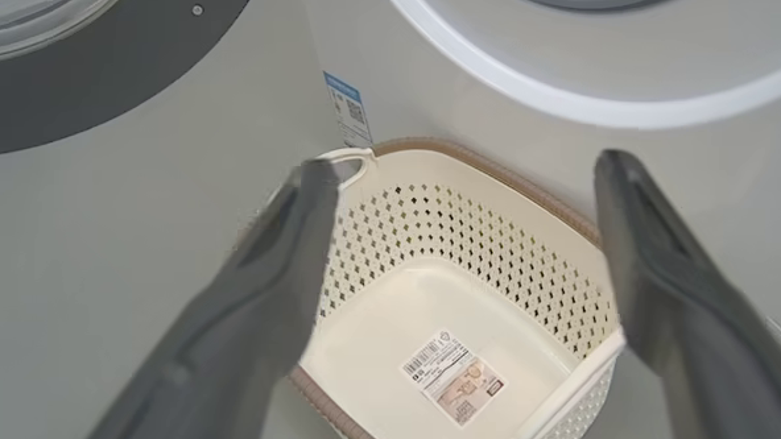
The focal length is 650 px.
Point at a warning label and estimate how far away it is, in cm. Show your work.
Pixel: (449, 371)
Edge pixels: (423, 346), (482, 405)
Size in the image = √((482 − 423)² + (405 − 346)²) = 83 px
Actual size ≈ 7.7 cm
Distance from the camera = focal length × actual size / size in the image = 650 × 7.7 / 83 = 60.3 cm
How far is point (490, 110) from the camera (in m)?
0.55
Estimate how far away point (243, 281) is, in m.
0.08
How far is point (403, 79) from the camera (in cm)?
62.0
